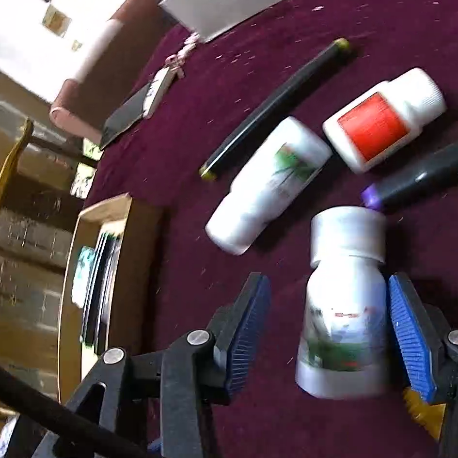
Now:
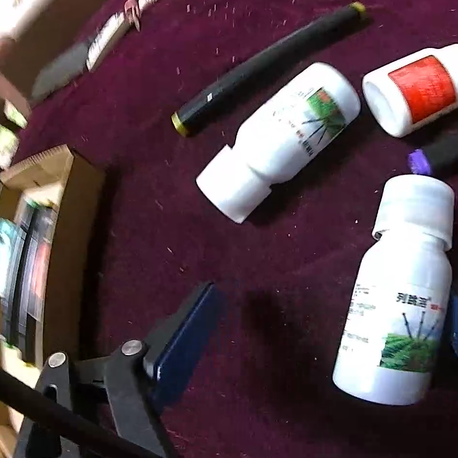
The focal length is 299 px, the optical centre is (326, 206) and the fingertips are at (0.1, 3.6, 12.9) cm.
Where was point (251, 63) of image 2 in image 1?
[256, 113]
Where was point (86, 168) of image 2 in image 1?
[142, 209]
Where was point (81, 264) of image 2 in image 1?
[143, 282]
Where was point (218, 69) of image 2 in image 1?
[238, 116]
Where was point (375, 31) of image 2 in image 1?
[361, 62]
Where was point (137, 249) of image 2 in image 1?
[182, 271]
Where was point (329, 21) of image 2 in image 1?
[316, 62]
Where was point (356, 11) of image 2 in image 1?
[339, 48]
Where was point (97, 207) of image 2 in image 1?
[156, 237]
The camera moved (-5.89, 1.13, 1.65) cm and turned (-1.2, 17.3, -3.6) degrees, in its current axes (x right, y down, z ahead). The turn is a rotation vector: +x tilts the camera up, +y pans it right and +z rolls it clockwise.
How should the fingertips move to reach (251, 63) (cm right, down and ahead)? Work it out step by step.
Match in image 1: (256, 113)
Lens distortion: noticeable, but triangulation still works here
Corrected for the turn = (256, 113) rotated by (1.2, -17.3, 3.6) degrees = (157, 86)
Shift in x = 157 − 251 = -94 px
Pixels from centre = 157 − 326 = -169 px
Depth = (focal length × move right − pixels from centre × move ahead) ÷ shift = (299 × (-5.89) − (-169) × 1.65) ÷ (-94) = (-1761.11 − (-278.85)) ÷ (-94) = -1482.26 ÷ (-94) = 15.8 cm
Right of the camera ≈ -4.4 cm
Down from the camera ≈ -8.5 cm
From the fingertips = (right, down, depth) − fingertips = (-4.4, -8.5, 15.8) − (0.1, 3.6, 12.9) = (-4.5, -12.1, 2.9) cm
Would the fingertips close on that exact spot? no
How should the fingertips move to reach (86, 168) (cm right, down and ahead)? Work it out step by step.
Match in image 1: (142, 209)
Lens distortion: too large to triangulate
Depth by eye ≈ 15.3 cm
Right of the camera ≈ -16.3 cm
Down from the camera ≈ -2.6 cm
From the fingertips = (right, down, depth) − fingertips = (-16.3, -2.6, 15.3) − (0.1, 3.6, 12.9) = (-16.4, -6.2, 2.4) cm
Would the fingertips close on that exact spot? no
